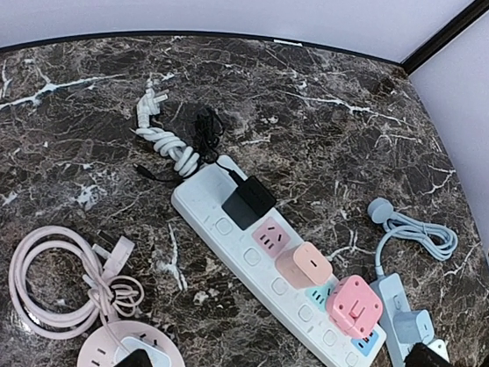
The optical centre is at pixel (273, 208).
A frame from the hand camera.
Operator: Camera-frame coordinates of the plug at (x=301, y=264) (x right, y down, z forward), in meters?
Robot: (0.026, 0.052, 0.274)
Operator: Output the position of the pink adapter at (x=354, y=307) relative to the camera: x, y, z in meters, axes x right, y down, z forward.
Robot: (0.089, 0.110, 0.313)
